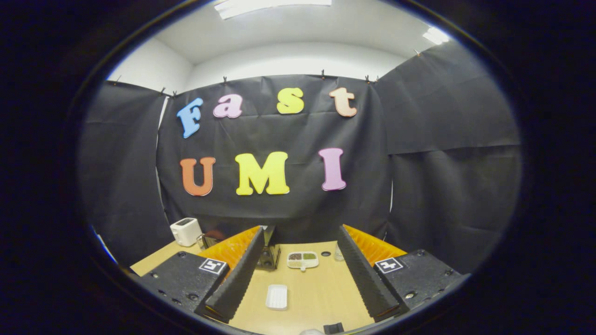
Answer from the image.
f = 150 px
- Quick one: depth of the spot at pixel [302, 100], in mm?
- ~965 millimeters
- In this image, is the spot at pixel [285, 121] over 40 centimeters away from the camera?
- Yes
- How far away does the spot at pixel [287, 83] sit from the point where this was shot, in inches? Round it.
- ~38 inches
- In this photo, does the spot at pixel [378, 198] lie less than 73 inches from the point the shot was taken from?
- Yes
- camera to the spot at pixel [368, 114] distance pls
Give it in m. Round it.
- ~0.94 meters
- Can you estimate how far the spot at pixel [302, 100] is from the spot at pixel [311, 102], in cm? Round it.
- ~7 centimeters
